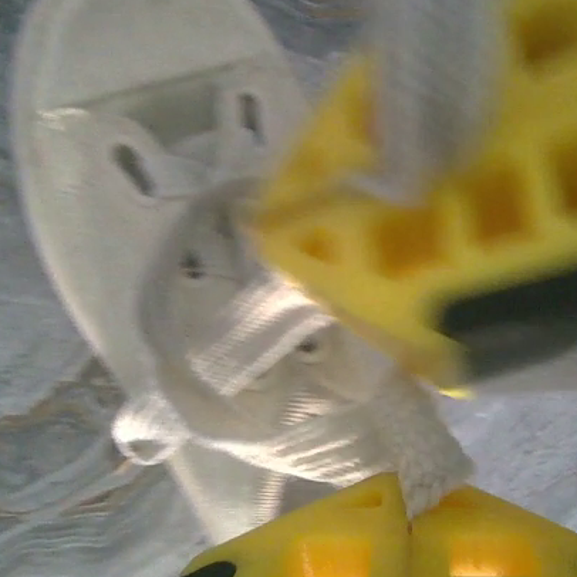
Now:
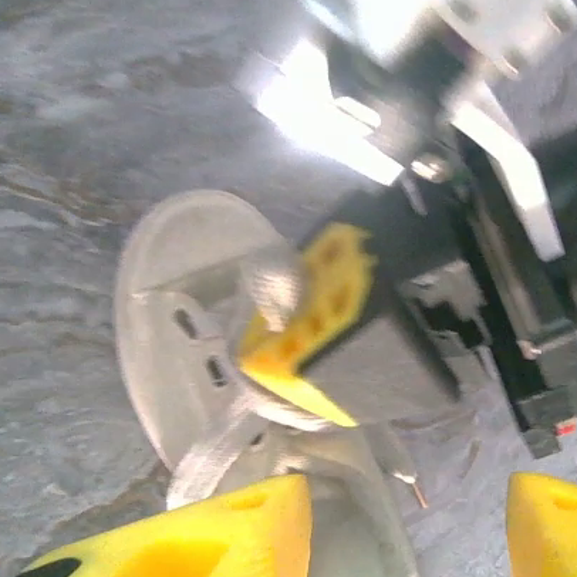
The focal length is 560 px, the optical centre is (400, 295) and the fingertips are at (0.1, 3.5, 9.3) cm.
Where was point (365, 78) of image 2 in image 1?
out of view
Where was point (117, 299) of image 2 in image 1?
[15, 114]
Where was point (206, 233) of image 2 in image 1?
[165, 21]
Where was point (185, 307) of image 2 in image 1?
[132, 142]
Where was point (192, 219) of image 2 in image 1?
out of view
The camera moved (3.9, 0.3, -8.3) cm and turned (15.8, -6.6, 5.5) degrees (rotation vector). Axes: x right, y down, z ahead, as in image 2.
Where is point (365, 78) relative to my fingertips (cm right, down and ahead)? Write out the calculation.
Match in image 1: out of view, so can't triangulate
Depth ≈ 9.8 cm
Right of the camera = (x − centre x) × depth / focal length = (365 − 400) × 9.8 / 560 = -0.6 cm
Down from the camera = (y − centre y) × depth / focal length = (78 − 295) × 9.8 / 560 = -3.8 cm
From the fingertips = (right, down, depth) − fingertips = (-0.6, -3.8, 9.8) − (0.1, 3.5, 9.3) = (-0.7, -7.3, 0.5) cm
Between the fingers? no
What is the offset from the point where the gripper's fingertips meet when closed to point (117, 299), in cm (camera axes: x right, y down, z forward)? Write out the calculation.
Match in image 1: (15, 114)
Lens distortion: too large to triangulate
Depth ≈ 25.8 cm
Right of the camera ≈ -13.2 cm
Down from the camera ≈ 0.2 cm
From the fingertips = (right, down, depth) − fingertips = (-13.2, 0.2, 25.8) − (0.1, 3.5, 9.3) = (-13.3, -3.3, 16.5) cm
Between the fingers? no
